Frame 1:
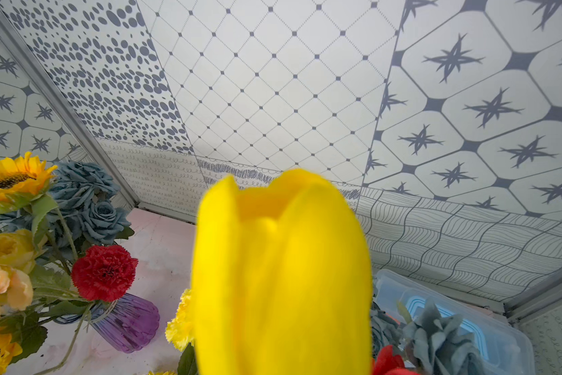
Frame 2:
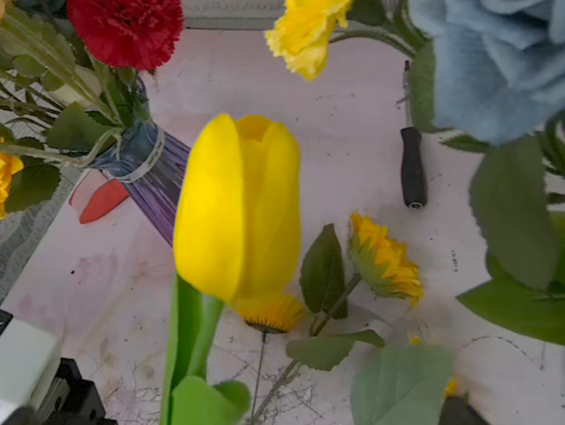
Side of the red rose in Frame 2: left.
